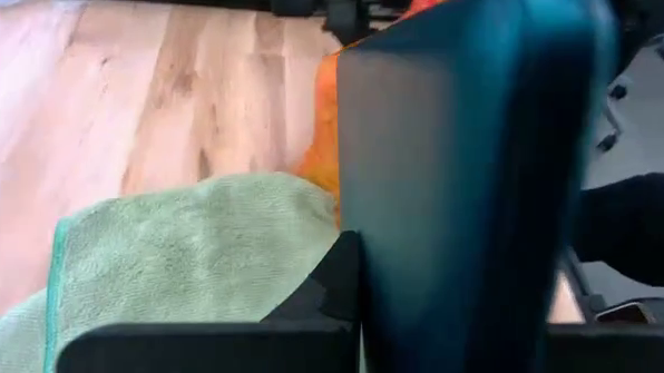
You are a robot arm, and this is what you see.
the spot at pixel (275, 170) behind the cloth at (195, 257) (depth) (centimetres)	7.5
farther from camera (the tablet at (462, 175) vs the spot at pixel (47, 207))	spot at pixel (47, 207)
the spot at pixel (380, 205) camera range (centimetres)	8.6
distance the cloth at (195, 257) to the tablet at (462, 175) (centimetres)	24.2
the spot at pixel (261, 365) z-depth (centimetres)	3.5
